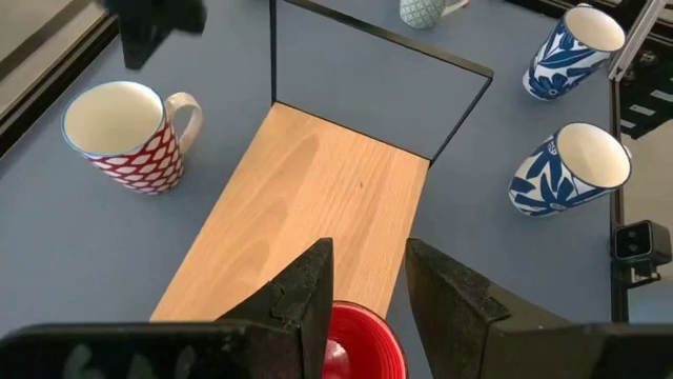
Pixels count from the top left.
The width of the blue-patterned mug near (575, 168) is 7.9 cm.
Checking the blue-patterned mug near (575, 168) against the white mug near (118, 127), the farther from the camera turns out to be the blue-patterned mug.
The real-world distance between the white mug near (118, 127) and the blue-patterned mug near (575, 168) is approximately 45.7 cm.
